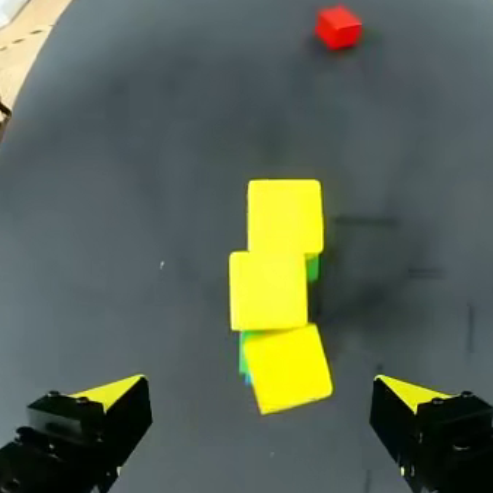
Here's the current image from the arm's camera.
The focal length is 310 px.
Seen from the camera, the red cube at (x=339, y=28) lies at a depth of 20 cm.
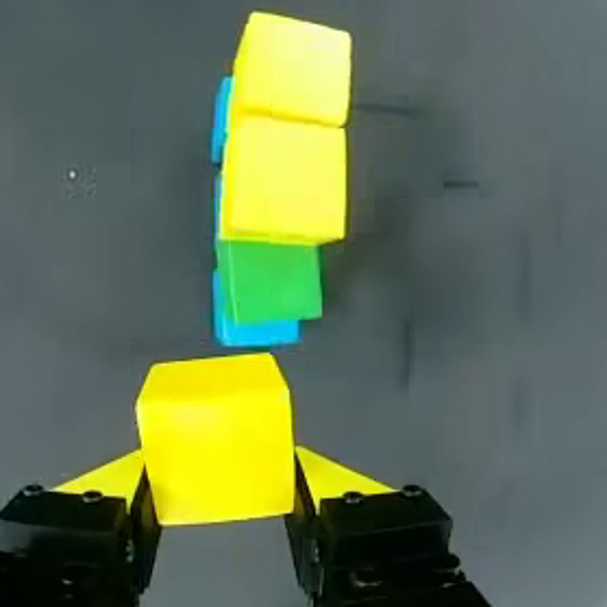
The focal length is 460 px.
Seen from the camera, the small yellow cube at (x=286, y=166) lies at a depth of 11 cm.
